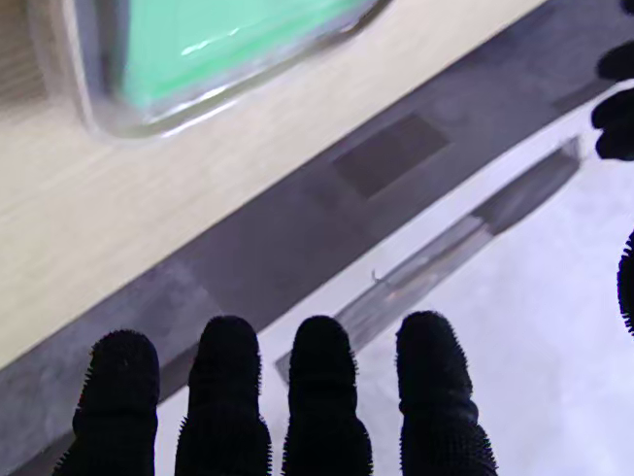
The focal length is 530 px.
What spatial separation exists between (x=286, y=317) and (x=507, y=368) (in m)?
0.185

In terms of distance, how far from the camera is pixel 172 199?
0.367 metres

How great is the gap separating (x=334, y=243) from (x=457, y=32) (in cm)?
24.8

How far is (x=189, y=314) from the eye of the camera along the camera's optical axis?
42.7 centimetres

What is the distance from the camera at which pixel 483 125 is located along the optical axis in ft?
1.829

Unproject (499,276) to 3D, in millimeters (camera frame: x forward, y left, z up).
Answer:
(471, -165, -35)

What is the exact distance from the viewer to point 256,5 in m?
0.183

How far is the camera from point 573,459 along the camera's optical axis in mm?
395

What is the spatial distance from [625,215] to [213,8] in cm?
50.1

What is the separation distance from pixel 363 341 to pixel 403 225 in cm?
11.8

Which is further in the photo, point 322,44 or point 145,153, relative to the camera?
point 145,153

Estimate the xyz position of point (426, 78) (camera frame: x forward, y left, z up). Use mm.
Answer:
(561, -118, 171)

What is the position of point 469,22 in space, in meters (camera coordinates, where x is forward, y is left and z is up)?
(0.519, -0.153, 0.215)

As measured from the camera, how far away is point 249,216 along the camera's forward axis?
18.53 inches

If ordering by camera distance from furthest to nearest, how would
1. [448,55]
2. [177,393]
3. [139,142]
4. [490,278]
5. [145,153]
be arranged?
[448,55] > [490,278] > [177,393] > [145,153] > [139,142]

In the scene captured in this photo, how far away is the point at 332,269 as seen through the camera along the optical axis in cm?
45.6

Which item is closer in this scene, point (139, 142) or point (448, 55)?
point (139, 142)

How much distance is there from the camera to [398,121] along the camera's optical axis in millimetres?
542

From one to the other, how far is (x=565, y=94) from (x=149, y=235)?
49.1cm

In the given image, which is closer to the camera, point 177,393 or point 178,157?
point 178,157

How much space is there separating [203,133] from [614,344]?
383 mm

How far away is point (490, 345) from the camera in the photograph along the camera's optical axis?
0.438 m

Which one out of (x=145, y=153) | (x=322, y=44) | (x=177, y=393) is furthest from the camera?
(x=177, y=393)
